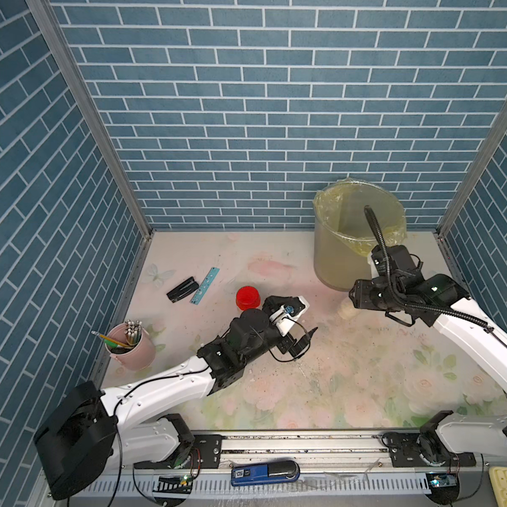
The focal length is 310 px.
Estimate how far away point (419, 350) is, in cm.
92.9
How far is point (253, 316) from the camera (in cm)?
60.5
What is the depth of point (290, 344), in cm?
68.1
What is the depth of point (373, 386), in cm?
86.2
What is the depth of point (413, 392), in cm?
85.5
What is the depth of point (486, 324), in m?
0.461
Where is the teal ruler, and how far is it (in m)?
(206, 283), 1.074 m
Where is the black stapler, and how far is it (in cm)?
(187, 287), 103.0 cm
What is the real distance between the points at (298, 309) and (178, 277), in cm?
60.6
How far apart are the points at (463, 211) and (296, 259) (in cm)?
64.4
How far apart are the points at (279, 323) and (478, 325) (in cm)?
35.9
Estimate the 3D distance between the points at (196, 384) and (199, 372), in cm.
2.2
